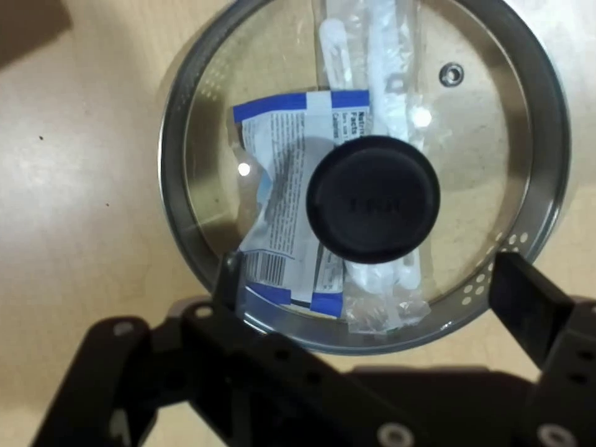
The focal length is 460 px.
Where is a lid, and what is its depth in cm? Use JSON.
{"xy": [303, 81], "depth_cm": 25.0}
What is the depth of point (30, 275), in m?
0.29
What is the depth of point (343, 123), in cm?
23.5
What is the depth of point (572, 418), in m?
0.07
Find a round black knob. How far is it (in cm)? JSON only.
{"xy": [374, 185], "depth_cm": 17.9}
